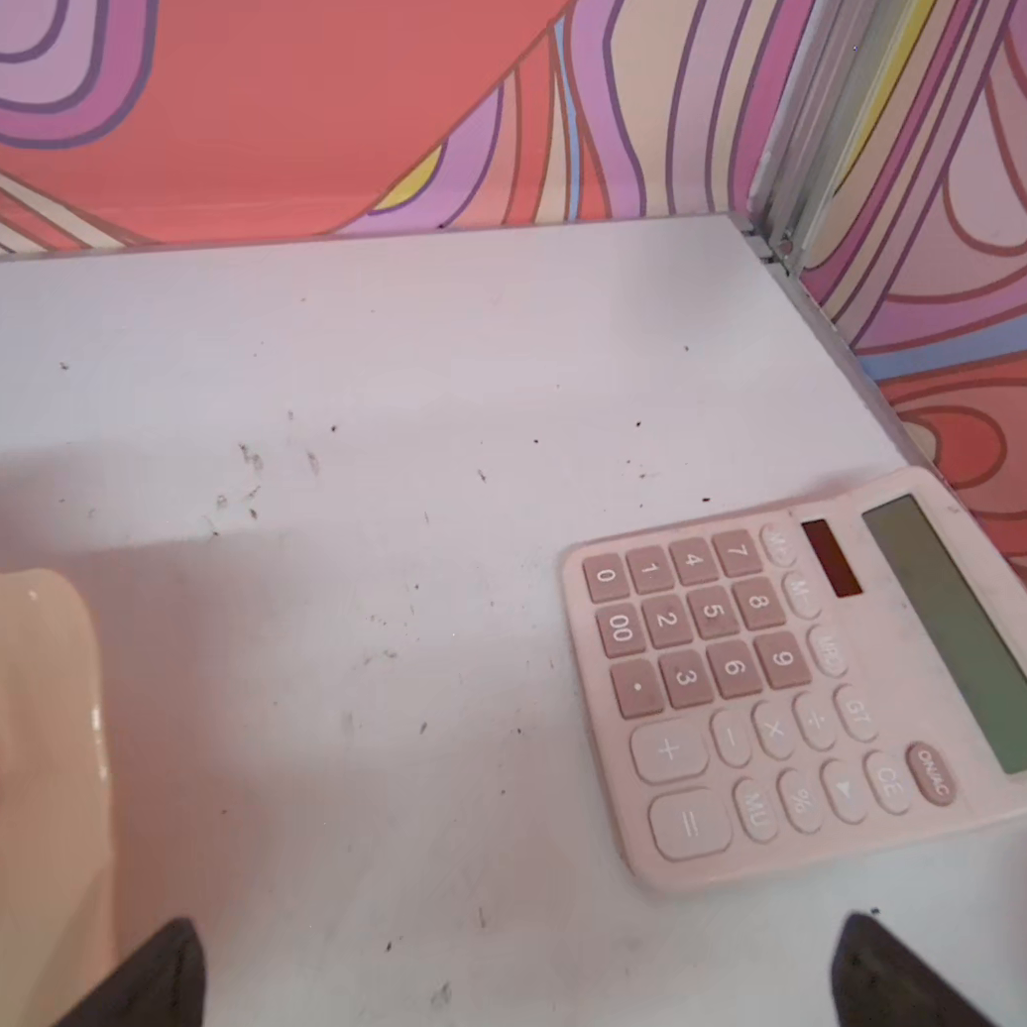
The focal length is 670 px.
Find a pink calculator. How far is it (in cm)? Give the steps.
Location: (840, 696)
Opposite edges: (797, 502), (879, 847)
Size in the image = sqrt((879 - 797)**2 + (847 - 502)**2) = 355 px
Real size ~ 13.1 cm
Distance from the camera = focal length * real size / size in the image = 670 * 13.1 / 355 = 24.7 cm
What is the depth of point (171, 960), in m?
0.086
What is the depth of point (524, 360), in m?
0.359
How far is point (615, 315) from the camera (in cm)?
38.7
